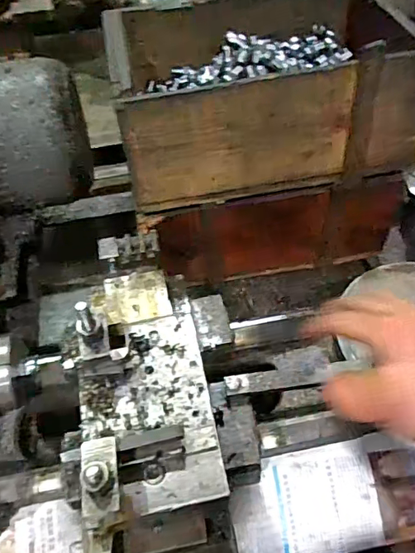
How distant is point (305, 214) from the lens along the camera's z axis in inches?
26.50

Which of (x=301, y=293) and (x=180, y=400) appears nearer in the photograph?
(x=180, y=400)

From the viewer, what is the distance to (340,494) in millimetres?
557

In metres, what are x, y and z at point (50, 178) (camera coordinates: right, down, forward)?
(-0.199, -0.124, 0.643)

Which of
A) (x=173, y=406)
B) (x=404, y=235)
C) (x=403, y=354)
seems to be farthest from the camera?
(x=404, y=235)

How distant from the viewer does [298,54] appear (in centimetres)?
69.0

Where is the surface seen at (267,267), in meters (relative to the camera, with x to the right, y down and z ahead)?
(0.085, -0.013, 0.725)

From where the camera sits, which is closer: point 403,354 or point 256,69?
point 403,354

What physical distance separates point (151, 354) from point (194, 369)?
44 mm

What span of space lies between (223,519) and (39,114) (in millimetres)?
494

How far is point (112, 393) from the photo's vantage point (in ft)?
1.484

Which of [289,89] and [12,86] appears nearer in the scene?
[289,89]

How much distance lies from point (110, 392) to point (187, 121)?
28.9cm

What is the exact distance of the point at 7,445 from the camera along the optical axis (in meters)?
0.524

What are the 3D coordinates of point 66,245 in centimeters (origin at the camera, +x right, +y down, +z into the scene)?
(-24.6, -5.3, 89.0)

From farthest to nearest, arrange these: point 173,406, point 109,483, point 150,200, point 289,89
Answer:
point 150,200 > point 289,89 > point 173,406 > point 109,483

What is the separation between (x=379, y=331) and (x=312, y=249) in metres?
0.416

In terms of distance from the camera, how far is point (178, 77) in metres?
0.691

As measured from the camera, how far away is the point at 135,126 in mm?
535

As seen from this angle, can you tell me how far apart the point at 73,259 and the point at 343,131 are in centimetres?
52.6

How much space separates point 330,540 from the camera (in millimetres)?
546

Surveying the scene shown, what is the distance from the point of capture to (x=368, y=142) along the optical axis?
23.41 inches

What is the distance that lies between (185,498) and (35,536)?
246 millimetres
